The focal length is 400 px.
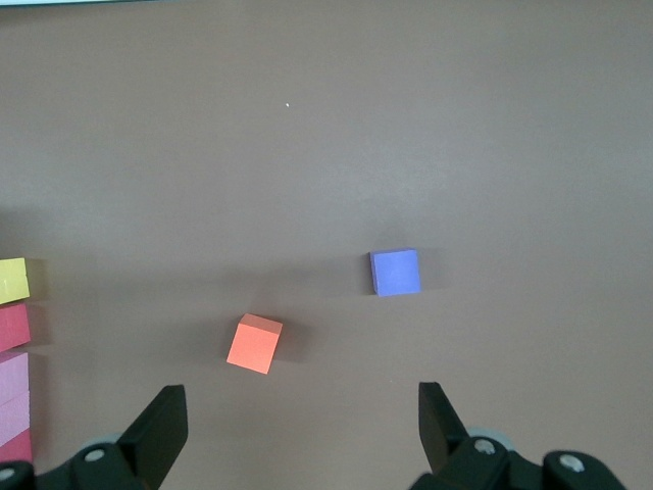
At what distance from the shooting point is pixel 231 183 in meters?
0.596

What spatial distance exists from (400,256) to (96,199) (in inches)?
18.29

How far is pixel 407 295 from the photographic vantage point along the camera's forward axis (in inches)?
23.86

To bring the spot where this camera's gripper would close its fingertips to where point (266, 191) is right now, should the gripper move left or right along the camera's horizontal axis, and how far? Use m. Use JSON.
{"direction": "left", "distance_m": 0.083}

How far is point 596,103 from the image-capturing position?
1.917ft

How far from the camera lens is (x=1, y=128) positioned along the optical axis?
0.593m

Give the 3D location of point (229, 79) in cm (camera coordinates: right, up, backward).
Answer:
(-14.9, 25.0, -58.6)

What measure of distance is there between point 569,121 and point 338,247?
1.296 feet

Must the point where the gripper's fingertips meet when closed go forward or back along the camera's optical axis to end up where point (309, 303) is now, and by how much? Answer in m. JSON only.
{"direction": "forward", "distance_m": 0.444}

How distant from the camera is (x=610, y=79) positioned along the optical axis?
58.2 centimetres

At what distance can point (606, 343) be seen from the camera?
0.609 m

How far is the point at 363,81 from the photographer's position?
1.918ft

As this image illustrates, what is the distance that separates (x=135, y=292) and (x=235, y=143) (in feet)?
0.907

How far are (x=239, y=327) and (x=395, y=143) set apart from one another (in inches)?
13.81

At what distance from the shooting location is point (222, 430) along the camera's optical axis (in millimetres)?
621

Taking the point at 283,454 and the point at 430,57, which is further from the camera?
the point at 283,454

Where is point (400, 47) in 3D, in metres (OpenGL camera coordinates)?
(0.106, 0.295, -0.581)

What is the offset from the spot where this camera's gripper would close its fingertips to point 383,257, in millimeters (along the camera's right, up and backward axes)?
(85, 44, -379)

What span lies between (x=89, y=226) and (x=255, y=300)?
27.9 centimetres

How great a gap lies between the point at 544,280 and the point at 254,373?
18.51 inches

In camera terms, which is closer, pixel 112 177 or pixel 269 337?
pixel 269 337

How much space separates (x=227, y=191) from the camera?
1.958 feet

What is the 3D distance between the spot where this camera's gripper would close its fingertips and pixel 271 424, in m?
0.513

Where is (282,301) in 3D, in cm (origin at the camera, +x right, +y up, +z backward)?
(-7.2, -8.5, -60.8)
